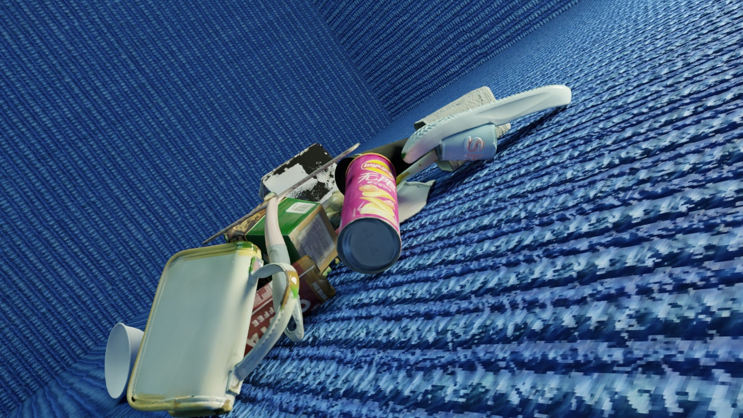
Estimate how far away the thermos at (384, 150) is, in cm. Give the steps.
Edges: (337, 186), (411, 163)
Real span across the line of sight ≈ 13.2 cm
Span in pixels = √((411 − 337)² + (186 − 163)²) = 77 px
Focal length ≈ 530 px
Depth = focal length × real span / span in pixels = 530 × 13.2 / 77 = 90.9 cm
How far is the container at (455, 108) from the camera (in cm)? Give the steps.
Edges: (452, 168), (510, 124)
Real span across the line of sight ≈ 11.4 cm
Span in pixels = √((510 − 452)² + (168 − 124)²) = 73 px
Depth = focal length × real span / span in pixels = 530 × 11.4 / 73 = 82.8 cm
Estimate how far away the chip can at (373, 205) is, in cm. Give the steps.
Edges: (369, 153), (369, 273)
Real span across the line of sight ≈ 14.7 cm
Span in pixels = 273 − 153 = 120 px
Depth = focal length × real span / span in pixels = 530 × 14.7 / 120 = 64.9 cm
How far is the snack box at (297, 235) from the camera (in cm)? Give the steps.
Edges: (225, 234), (337, 254)
Real span across the line of sight ≈ 15.8 cm
Span in pixels = √((337 − 225)² + (254 − 234)²) = 114 px
Depth = focal length × real span / span in pixels = 530 × 15.8 / 114 = 73.5 cm
